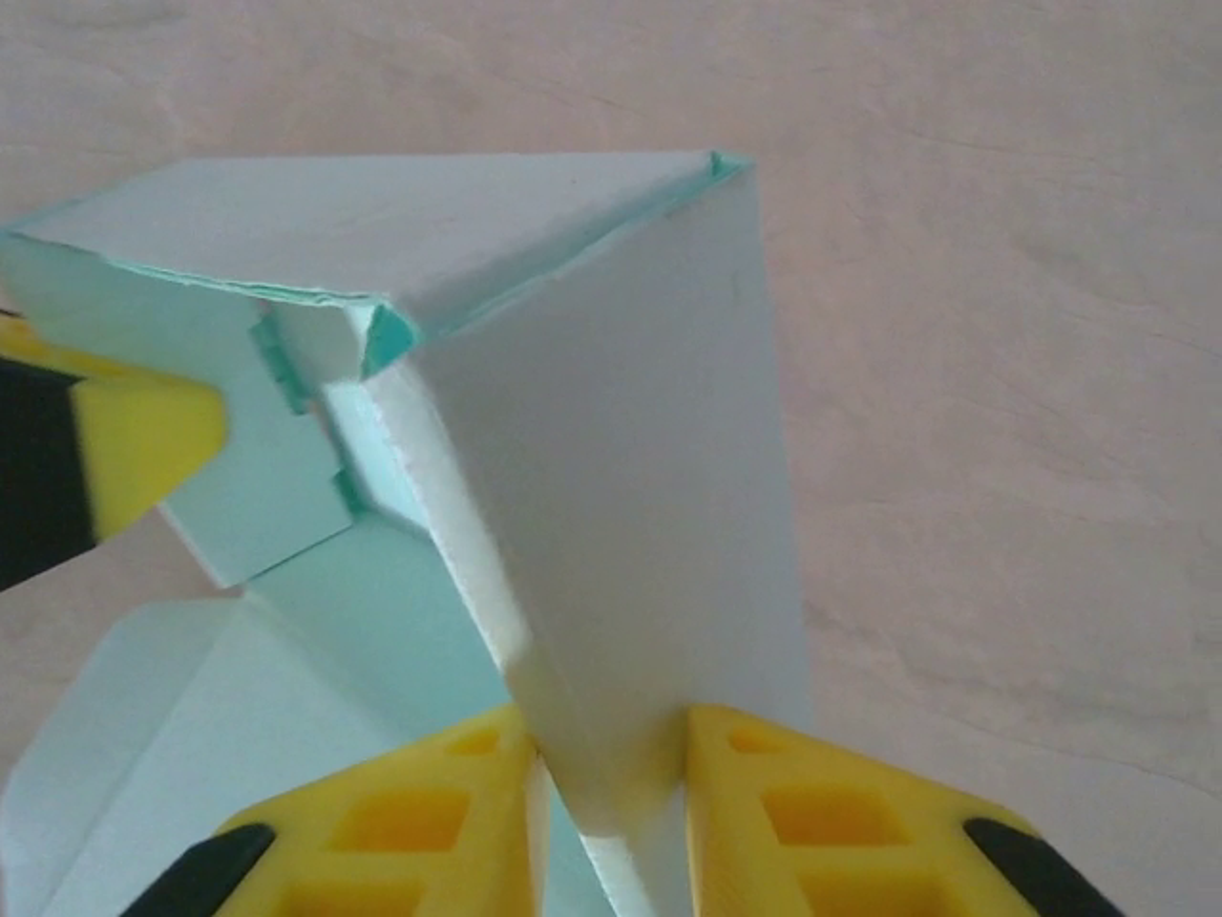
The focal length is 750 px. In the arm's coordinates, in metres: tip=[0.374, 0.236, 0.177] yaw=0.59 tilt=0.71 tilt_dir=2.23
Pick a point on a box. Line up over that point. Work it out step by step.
Box: at (592, 438)
Spot straight below the gripper: (614, 744)
Offset right in the picture ~ 0.000 m
Offset up in the picture ~ 0.032 m
Picture right, in the arm's axes = (cos(yaw), sin(yaw)) = (cos(0.59), sin(0.59)) = (0.831, 0.556)
Picture up, in the arm's axes = (-sin(yaw), cos(yaw)) = (-0.556, 0.831)
Move = offset right * picture right + offset up * picture up = 0.000 * (0.831, 0.556) + 0.032 * (-0.556, 0.831) = (-0.018, 0.027) m
Target = tip + move = (0.374, 0.236) + (-0.018, 0.027) = (0.356, 0.263) m
Distance to move = sqrt((-0.018)**2 + 0.027**2) = 0.032 m
Lined up before moving (within 0.02 m)? 0.032 >= 0.02, so no
